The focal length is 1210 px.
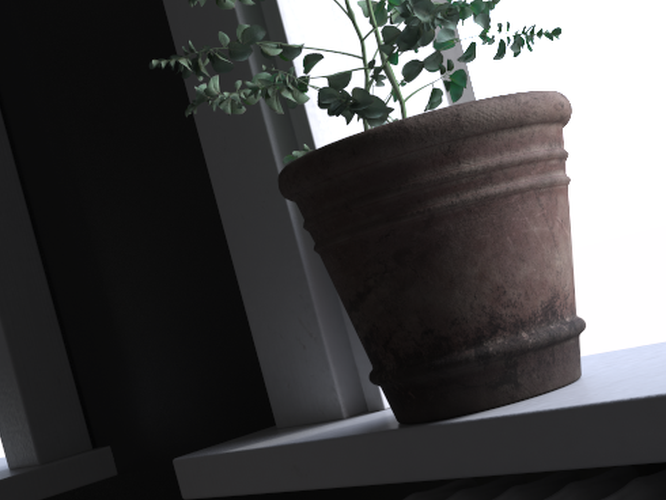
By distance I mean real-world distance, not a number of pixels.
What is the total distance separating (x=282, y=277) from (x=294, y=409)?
21 centimetres

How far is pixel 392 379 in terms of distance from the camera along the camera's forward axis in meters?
1.43

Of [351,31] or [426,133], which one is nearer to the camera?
[426,133]

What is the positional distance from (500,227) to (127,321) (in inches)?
51.4

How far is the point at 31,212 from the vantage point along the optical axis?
9.03 ft

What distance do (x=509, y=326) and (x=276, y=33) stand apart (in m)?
0.64

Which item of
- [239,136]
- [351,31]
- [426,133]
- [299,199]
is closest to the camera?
[426,133]

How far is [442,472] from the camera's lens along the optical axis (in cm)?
140

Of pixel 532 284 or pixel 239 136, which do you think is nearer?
pixel 532 284

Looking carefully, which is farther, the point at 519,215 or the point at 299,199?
the point at 299,199

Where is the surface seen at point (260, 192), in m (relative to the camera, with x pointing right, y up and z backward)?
(-0.11, 0.09, -1.84)

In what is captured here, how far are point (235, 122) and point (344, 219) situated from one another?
50cm

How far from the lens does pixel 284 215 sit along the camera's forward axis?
71.0 inches

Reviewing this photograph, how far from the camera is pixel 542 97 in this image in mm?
1395

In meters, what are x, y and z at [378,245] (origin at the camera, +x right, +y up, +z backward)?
(0.05, 0.00, -1.39)

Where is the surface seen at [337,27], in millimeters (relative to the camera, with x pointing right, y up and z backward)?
(8, 353, -1963)

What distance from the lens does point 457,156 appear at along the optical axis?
1354 mm

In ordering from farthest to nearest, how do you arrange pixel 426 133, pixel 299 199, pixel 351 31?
pixel 351 31 → pixel 299 199 → pixel 426 133

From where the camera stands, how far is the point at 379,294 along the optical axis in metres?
1.41

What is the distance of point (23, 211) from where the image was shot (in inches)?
108

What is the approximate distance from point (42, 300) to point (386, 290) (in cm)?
151

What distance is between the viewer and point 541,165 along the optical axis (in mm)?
1404

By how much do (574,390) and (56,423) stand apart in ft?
5.29
